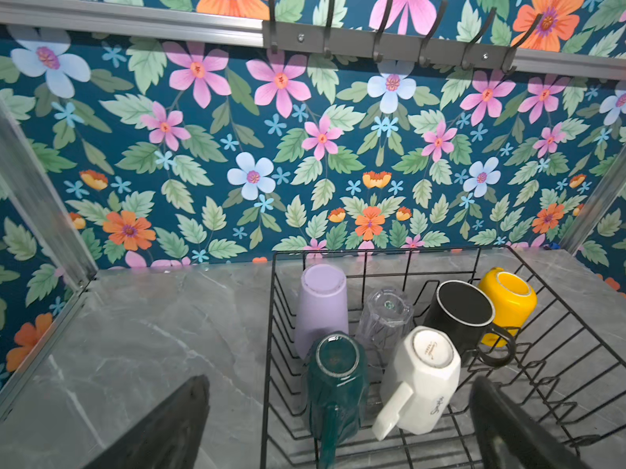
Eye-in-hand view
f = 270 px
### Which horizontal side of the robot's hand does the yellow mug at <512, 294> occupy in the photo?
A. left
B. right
B. right

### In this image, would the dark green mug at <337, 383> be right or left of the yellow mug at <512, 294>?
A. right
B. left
B. left

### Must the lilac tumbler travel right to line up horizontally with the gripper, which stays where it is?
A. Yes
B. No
A. Yes

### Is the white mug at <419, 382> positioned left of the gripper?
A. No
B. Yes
A. No

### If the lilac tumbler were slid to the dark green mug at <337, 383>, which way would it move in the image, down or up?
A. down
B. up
A. down

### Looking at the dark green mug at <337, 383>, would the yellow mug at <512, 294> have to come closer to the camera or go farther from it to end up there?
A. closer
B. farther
A. closer

